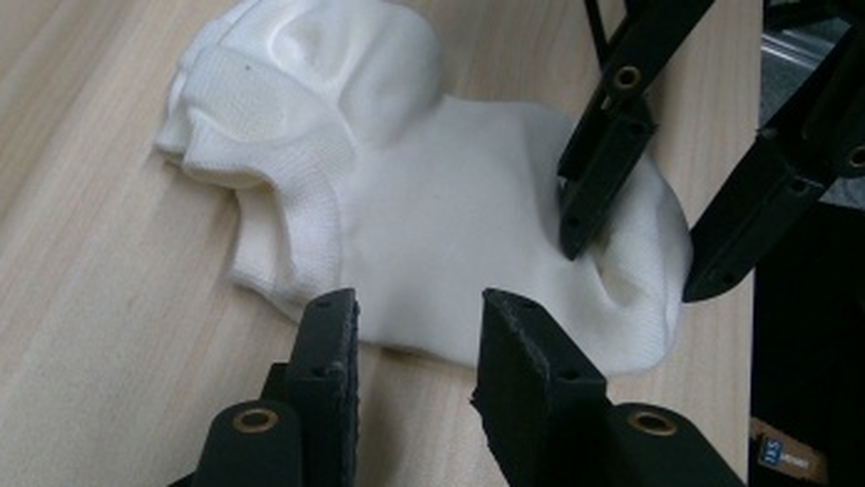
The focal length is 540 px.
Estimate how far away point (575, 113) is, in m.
0.179
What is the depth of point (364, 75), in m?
0.148
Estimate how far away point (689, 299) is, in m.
0.146
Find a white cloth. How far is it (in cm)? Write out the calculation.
Location: (393, 180)
Endpoints: (169, 104), (685, 270)
Size in the image = √((685 − 169)² + (270 − 104)²) = 542 px
Physical size ≈ 14.3 cm
Distance = focal length × physical size / size in the image = 540 × 14.3 / 542 = 14.2 cm
